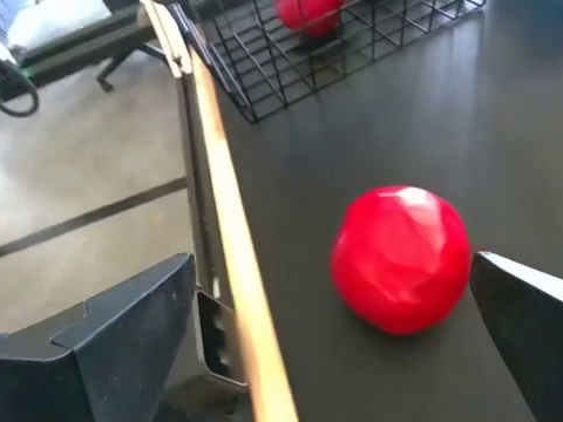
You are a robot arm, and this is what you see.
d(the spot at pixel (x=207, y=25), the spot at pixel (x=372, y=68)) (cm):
24.7
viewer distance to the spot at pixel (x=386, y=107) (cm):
30.3
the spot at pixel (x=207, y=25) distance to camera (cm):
48.0
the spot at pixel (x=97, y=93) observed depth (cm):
243.8
